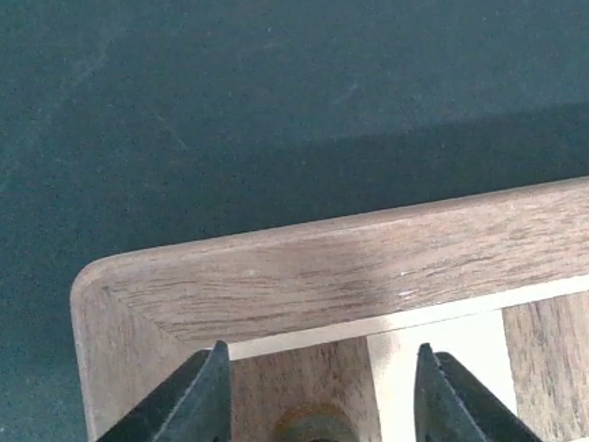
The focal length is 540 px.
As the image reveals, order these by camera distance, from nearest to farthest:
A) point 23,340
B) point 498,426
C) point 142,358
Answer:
point 498,426 < point 142,358 < point 23,340

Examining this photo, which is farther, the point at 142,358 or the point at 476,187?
the point at 476,187

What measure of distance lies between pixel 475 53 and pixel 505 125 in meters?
0.021

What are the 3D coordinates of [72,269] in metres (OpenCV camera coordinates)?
(-0.051, 0.011, 0.127)

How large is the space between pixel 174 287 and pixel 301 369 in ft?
0.097

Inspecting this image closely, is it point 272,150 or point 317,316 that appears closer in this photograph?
point 317,316

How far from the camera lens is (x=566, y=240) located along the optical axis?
0.368ft

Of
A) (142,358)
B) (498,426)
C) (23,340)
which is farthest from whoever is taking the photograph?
(23,340)

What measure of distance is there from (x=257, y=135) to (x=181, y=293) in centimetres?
4.5

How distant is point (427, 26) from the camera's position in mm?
136

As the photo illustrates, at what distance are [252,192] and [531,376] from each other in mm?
75

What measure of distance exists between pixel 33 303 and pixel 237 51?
7.6 cm

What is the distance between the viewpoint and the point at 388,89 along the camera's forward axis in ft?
0.441

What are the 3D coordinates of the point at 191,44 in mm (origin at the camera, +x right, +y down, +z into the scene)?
(-25, -43, 130)

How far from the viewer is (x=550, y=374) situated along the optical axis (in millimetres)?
112

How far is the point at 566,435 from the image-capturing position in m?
0.112

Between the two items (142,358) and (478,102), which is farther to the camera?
(478,102)

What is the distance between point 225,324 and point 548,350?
0.223 feet

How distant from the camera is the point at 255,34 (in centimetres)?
13.1

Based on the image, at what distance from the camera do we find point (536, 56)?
0.138m

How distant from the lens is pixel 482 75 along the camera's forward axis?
0.137 m

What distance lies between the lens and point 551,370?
112 millimetres

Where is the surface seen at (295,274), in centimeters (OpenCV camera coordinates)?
(0.0, 1.0, 10.7)
